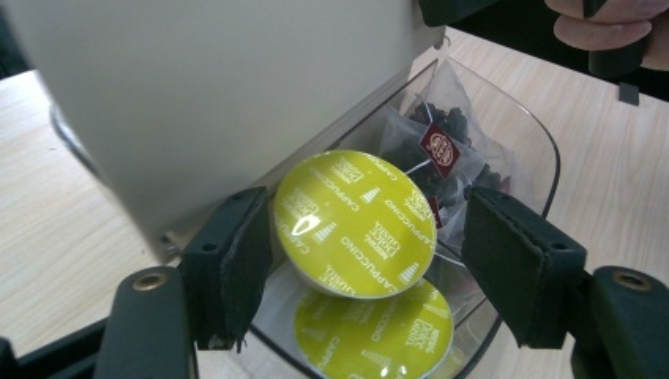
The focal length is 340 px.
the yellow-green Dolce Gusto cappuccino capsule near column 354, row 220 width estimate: 4.4 centimeters.
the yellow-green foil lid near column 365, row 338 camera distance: 10.7 centimeters.
